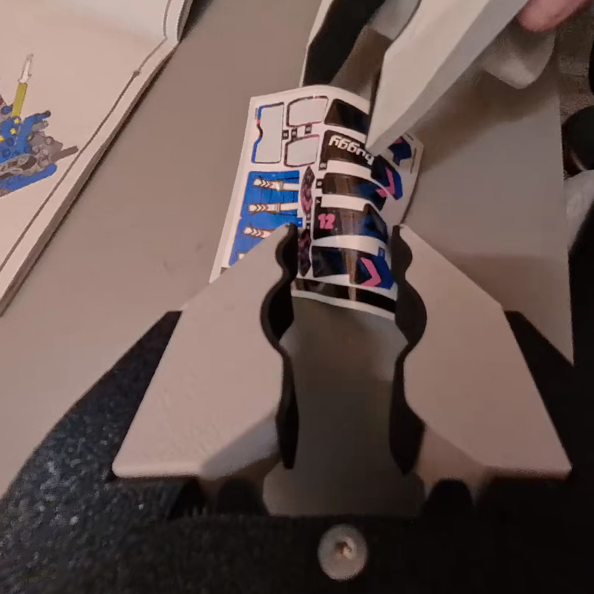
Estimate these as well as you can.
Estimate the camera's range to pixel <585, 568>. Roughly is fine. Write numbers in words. two inches
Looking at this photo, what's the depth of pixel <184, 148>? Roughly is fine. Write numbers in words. seven inches
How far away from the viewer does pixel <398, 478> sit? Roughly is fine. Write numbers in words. six inches
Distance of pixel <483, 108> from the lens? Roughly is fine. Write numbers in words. six inches
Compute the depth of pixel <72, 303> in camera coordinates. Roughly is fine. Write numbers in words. six inches
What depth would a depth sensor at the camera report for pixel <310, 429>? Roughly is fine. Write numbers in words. six inches
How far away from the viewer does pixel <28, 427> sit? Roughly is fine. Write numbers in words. six inches
